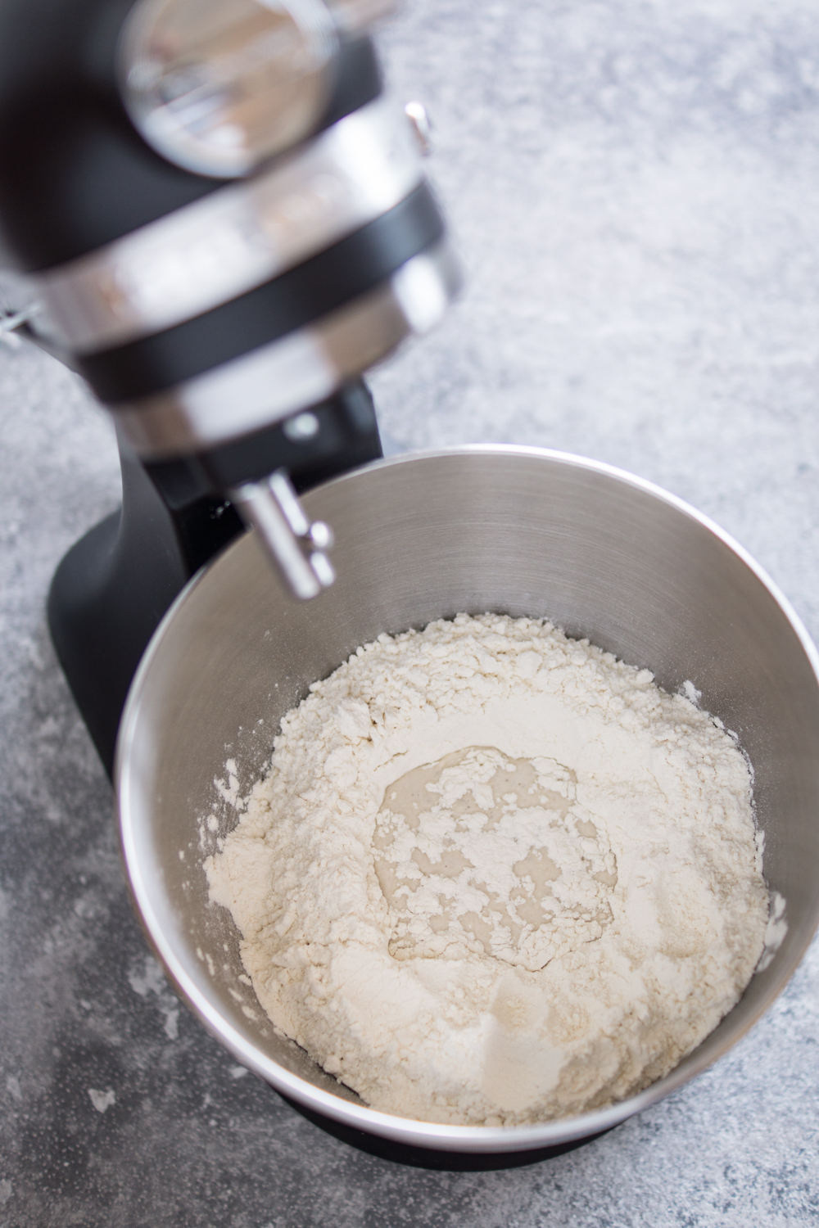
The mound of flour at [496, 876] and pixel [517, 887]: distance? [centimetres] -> 0.8
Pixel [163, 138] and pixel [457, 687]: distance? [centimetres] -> 25.8
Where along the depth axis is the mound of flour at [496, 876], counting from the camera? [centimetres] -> 42.9
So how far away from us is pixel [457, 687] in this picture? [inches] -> 18.1
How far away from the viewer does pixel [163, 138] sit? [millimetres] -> 244
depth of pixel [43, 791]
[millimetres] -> 515
